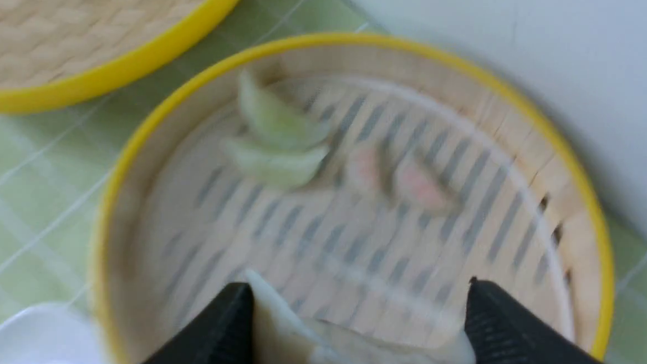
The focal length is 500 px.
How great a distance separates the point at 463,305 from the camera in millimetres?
269

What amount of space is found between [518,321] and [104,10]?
346 millimetres

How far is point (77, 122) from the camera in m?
0.357

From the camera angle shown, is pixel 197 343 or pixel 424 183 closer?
pixel 197 343

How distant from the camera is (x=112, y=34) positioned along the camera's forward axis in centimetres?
32.3

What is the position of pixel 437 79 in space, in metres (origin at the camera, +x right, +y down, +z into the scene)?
(0.066, -0.059, 0.288)

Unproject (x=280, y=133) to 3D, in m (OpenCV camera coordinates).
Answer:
(-0.024, -0.027, 0.285)

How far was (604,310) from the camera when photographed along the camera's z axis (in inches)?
9.25

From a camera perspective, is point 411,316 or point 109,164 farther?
point 109,164

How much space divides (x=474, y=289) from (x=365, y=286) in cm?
17.6

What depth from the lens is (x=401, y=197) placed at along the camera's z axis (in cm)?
28.8

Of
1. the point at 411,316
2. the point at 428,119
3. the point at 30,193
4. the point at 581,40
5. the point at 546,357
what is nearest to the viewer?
the point at 546,357

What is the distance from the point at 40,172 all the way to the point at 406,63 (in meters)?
0.254

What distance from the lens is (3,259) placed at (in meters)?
0.333

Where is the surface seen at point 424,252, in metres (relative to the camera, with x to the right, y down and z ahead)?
(0.057, 0.040, 0.282)

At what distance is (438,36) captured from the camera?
32.0 centimetres

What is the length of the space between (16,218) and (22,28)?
0.414 ft

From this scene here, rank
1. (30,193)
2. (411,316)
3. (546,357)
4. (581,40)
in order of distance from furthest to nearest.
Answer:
(30,193)
(411,316)
(581,40)
(546,357)

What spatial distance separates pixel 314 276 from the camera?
0.286 meters

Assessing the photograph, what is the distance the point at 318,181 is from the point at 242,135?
5.1cm

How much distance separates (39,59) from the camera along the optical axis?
0.312m

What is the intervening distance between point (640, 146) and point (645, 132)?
0.012 meters

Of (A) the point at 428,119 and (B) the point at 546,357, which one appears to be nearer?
(B) the point at 546,357
